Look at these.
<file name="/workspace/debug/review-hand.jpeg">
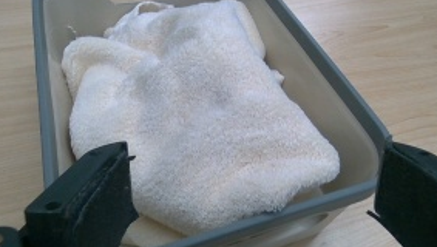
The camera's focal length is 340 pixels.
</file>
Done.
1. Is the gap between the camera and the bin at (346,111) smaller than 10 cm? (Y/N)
N
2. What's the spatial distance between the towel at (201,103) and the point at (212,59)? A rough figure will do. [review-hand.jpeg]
3 cm
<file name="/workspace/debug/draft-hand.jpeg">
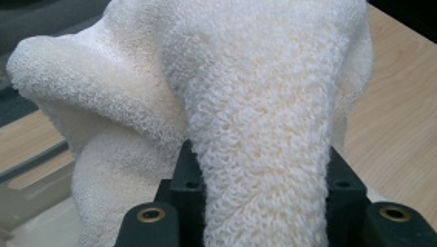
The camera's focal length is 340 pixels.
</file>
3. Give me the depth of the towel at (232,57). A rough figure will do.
9 cm
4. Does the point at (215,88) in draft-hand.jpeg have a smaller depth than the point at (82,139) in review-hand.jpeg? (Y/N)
Y
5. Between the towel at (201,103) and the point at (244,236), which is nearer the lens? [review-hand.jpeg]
The point at (244,236)
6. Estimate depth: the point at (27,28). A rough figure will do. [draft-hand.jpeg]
160 cm
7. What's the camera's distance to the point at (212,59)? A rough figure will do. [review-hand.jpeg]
20 cm
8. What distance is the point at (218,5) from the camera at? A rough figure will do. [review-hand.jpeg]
24 cm
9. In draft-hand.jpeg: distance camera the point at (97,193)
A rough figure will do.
14 cm
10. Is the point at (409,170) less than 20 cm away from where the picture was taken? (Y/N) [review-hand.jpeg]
Y
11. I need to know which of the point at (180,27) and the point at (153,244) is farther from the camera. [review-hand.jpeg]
The point at (180,27)
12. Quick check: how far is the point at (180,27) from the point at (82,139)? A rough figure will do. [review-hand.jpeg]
10 cm
